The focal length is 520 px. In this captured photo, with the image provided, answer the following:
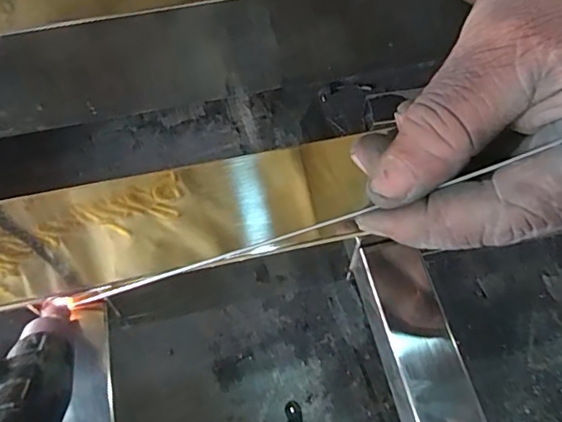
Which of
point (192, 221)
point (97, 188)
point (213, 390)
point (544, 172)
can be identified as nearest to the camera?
point (544, 172)

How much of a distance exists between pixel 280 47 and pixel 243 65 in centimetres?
3.5

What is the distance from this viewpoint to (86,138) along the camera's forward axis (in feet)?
1.220

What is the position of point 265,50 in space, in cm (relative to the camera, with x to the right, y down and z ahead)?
(-1.3, -12.9, 42.1)

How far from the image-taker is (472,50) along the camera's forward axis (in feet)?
0.507

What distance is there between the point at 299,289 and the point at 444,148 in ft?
0.615

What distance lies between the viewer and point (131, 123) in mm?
380

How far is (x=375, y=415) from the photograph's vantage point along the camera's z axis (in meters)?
0.292

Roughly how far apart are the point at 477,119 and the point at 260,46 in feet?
0.981

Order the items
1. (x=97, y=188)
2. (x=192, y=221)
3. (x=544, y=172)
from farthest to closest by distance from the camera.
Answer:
(x=192, y=221) → (x=97, y=188) → (x=544, y=172)

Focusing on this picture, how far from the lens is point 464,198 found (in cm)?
15.2

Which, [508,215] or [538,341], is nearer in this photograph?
[508,215]

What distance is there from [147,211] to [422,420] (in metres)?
0.235

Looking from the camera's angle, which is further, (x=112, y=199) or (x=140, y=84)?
(x=140, y=84)

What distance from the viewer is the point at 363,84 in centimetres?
39.9

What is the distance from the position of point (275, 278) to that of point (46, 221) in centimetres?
16.5

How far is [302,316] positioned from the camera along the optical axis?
31.8 centimetres

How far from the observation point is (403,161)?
6.40 inches

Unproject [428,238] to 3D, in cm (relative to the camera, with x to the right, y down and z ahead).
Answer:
(4.5, 0.8, 15.9)

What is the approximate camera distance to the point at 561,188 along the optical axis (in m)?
0.141

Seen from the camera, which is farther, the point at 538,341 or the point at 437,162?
the point at 538,341

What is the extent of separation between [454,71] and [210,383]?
22.1 centimetres

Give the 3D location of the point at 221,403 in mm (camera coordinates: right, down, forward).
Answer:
(-34, 109, 295)
